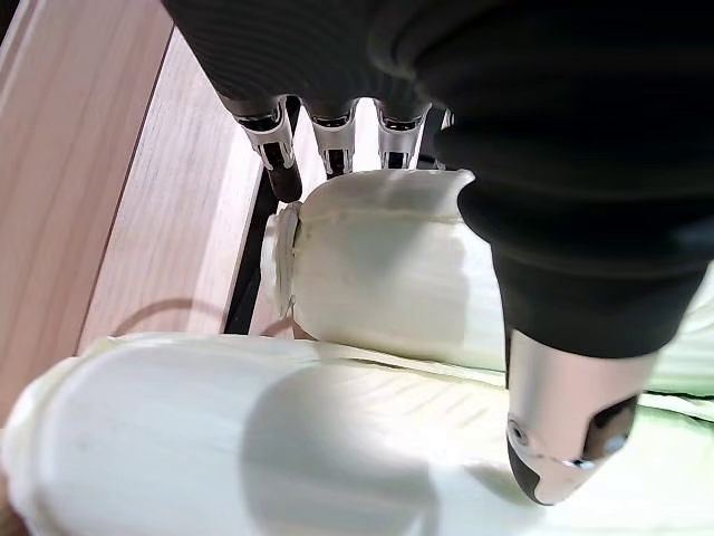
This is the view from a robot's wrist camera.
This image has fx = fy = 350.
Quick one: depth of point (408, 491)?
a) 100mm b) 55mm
a
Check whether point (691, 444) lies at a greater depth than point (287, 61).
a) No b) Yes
b
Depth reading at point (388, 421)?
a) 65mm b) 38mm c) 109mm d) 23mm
c
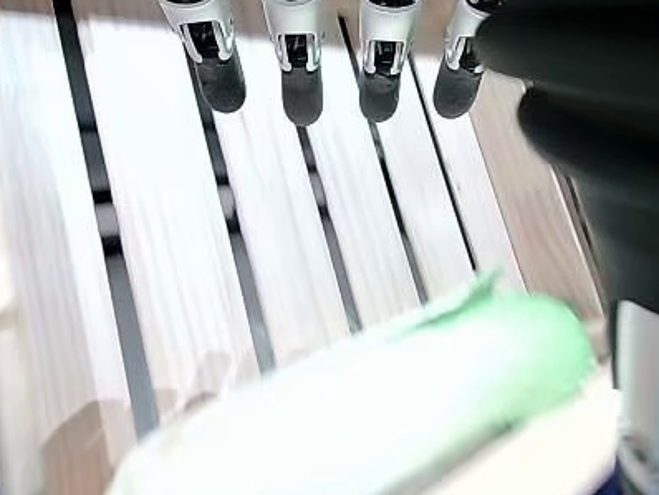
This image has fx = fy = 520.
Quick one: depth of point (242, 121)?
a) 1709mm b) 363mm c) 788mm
b
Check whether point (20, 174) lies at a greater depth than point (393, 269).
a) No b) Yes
a
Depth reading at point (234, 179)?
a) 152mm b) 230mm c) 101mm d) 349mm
d
